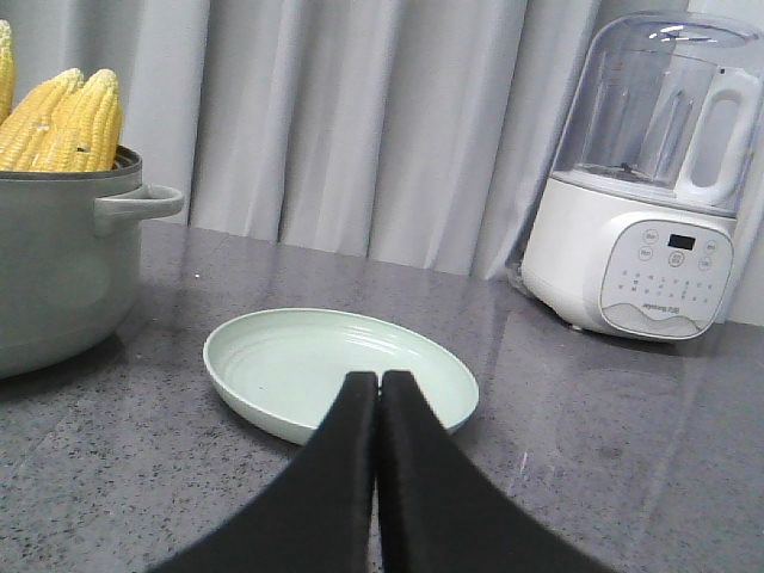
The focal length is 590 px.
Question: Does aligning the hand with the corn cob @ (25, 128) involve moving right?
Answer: nope

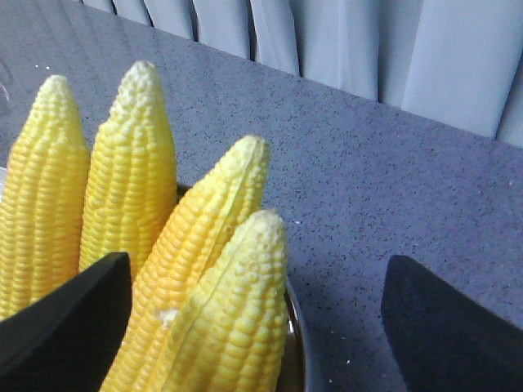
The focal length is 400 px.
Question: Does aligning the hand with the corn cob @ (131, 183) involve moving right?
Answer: nope

